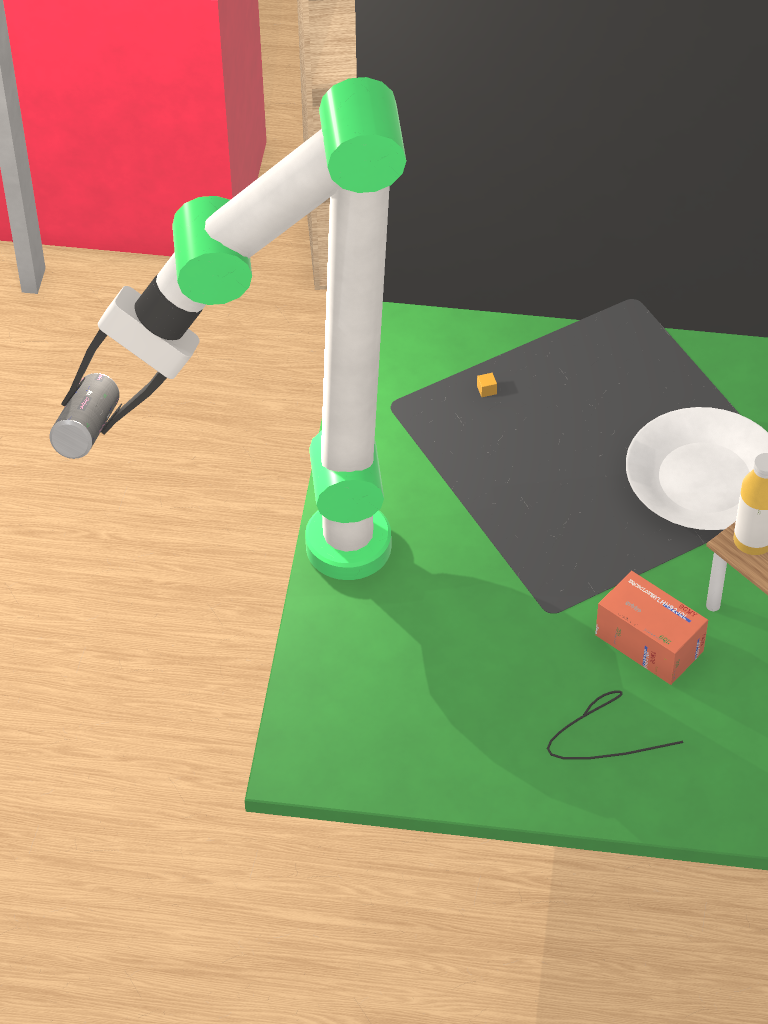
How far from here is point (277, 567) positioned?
4229mm

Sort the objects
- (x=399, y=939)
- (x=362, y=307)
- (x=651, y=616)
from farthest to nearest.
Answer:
(x=399, y=939), (x=651, y=616), (x=362, y=307)

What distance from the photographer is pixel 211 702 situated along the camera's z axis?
405.7 centimetres

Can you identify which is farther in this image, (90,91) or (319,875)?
(90,91)

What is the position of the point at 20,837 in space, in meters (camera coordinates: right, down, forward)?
(-0.562, 0.503, 3.900)

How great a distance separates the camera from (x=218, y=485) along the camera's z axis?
14.248 ft

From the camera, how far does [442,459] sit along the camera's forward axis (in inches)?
136.08

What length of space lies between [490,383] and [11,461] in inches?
46.44

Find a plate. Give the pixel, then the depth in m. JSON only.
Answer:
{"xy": [694, 465], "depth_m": 3.441}

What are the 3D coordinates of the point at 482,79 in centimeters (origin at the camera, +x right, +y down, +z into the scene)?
(13.9, -61.2, 357.0)

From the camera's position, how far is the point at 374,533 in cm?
333.2

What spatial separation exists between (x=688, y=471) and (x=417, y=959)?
2.861 feet

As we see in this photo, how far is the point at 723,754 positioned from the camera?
10.334ft

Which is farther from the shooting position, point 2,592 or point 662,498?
point 2,592

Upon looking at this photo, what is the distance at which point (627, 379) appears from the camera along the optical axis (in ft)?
11.64

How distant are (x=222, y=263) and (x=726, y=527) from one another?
834mm

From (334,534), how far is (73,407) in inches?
16.50

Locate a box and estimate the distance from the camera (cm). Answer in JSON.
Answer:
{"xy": [651, 627], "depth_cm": 318.9}

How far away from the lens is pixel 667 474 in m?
3.43
